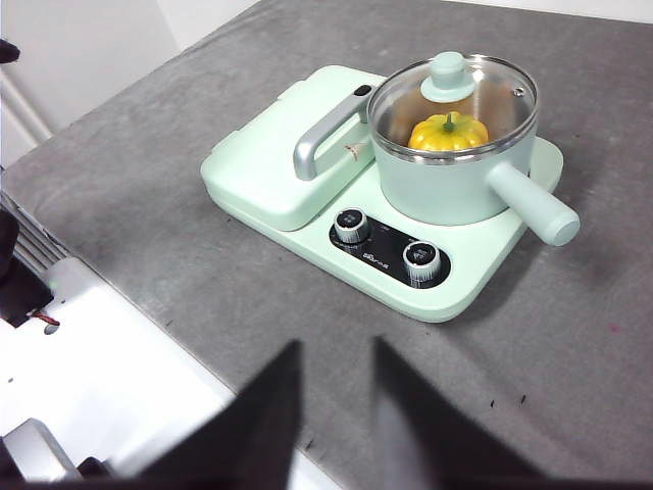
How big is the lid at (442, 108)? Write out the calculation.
True span: about 15.6 cm
Opposite edges: (368, 108), (537, 108)
Span in pixels = 537 - 368 = 169 px
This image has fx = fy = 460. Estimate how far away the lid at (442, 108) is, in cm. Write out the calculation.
Depth = focal length * true span / span in pixels = 460 * 15.6 / 169 = 42.5 cm
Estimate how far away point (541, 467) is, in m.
0.35
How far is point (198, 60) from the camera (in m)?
0.94
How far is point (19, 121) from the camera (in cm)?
136.1
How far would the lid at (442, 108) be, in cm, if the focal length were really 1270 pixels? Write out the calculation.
Depth = focal length * true span / span in pixels = 1270 * 15.6 / 169 = 117.2 cm
